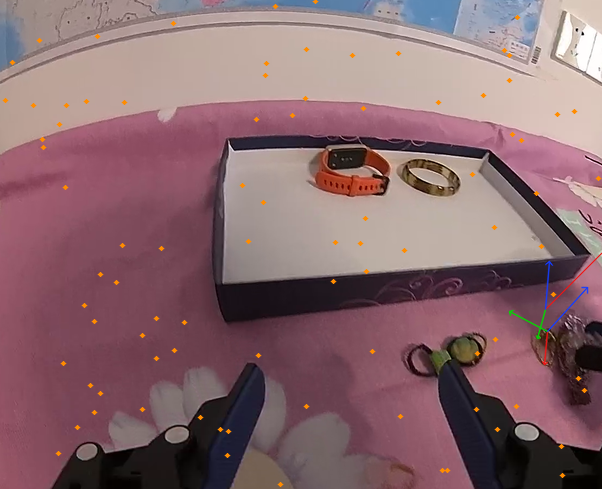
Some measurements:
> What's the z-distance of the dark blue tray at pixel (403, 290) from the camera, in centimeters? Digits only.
19.1
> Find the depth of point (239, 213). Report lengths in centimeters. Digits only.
25.8
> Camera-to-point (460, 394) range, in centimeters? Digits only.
8.4
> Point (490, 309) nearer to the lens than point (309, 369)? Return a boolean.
False
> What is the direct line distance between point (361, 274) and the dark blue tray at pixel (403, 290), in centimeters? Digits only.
3.3
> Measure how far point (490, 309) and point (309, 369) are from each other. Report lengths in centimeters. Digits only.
13.2
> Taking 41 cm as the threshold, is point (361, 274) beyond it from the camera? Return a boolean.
False
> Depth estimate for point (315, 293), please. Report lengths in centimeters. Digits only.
18.0
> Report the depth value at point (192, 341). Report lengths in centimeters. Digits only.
17.4
